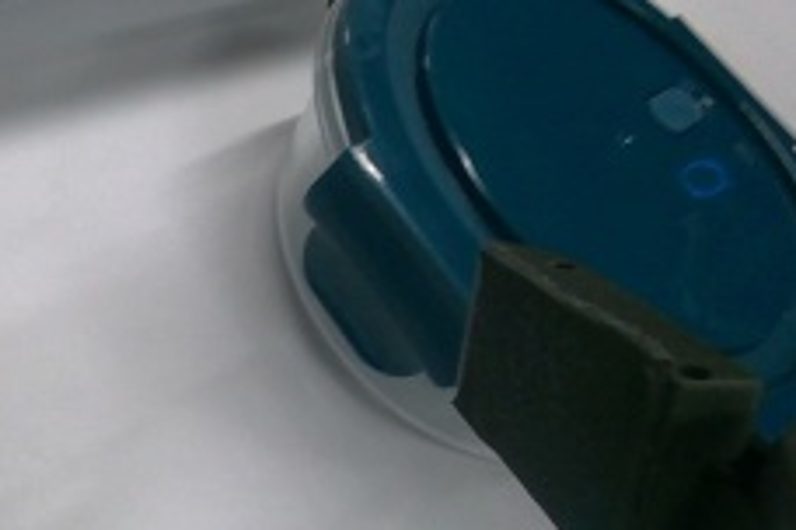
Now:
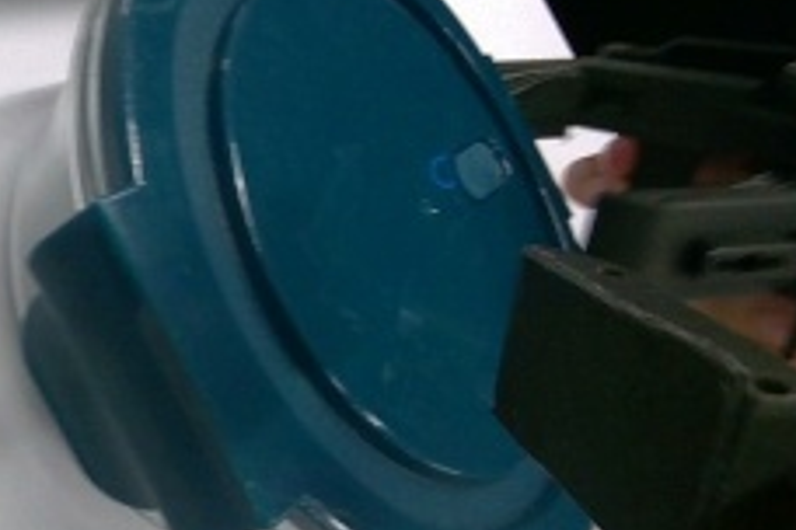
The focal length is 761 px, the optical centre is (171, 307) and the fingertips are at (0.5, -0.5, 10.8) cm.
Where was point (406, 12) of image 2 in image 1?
out of view
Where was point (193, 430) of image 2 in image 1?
[442, 302]
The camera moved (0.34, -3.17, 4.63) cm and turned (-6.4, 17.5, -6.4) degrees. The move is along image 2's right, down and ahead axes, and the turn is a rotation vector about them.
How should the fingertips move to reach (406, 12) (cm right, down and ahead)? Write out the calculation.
Match in image 1: out of view, so can't triangulate
Depth by eye ≈ 17.6 cm
Right of the camera = (x - centre x) * depth / focal length = (406 - 171) * 17.6 / 761 = 5.4 cm
Down from the camera = (y - centre y) * depth / focal length = (12 - 307) * 17.6 / 761 = -6.8 cm
Offset = (right, down, depth) - fingertips = (5.4, -6.8, 17.6) - (0.5, -0.5, 10.8) = (4.9, -6.3, 6.8) cm
Is that point where the fingertips would close? no
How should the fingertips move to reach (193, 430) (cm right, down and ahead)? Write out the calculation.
Match in image 1: (442, 302)
Lens distortion: small
Without the rotation = (442, 302) rotated by (6.4, -17.5, 6.4) degrees = (203, 235)
Parallax in y = 235 - 430 = -195 px
Pixels from centre = 235 - 307 = -72 px
Depth = (focal length * move down - pixels from centre * move ahead) / parallax = (761 * (-3.17) - (-72) * 4.63) / (-195) = (-2412.37 - (-333.36)) / (-195) = -2079.01 / (-195) = 10.7 cm
Right of the camera = (x - centre x) * depth / focal length = (193 - 171) * 10.7 / 761 = 0.3 cm
Down from the camera = (y - centre y) * depth / focal length = (430 - 307) * 10.7 / 761 = 1.7 cm
Offset = (right, down, depth) - fingertips = (0.3, 1.7, 10.7) - (0.5, -0.5, 10.8) = (-0.2, 2.2, -0.1) cm
Is that point where the fingertips would close? no
